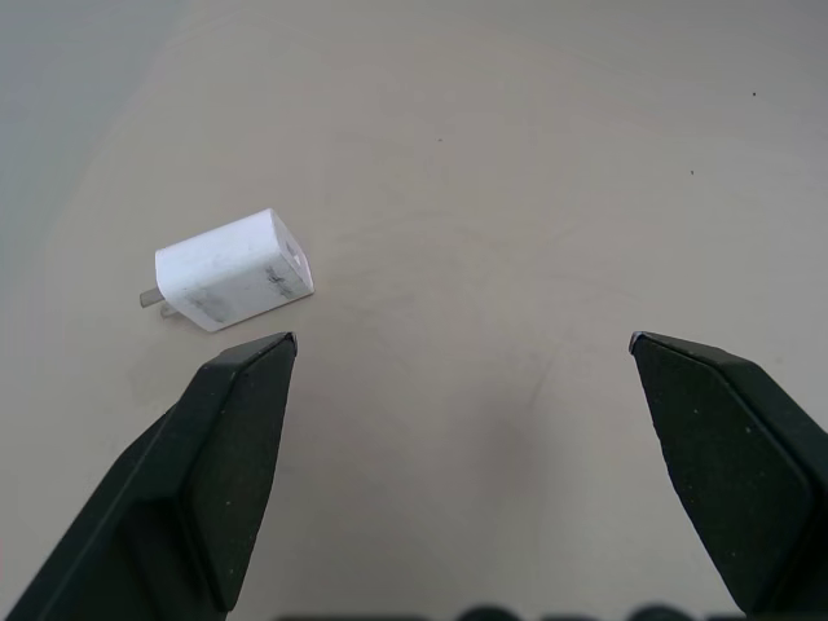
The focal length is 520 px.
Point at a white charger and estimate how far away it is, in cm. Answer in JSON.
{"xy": [234, 272], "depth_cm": 14.2}
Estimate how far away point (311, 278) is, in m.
0.166
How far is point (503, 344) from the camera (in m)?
0.148
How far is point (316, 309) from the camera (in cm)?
16.4
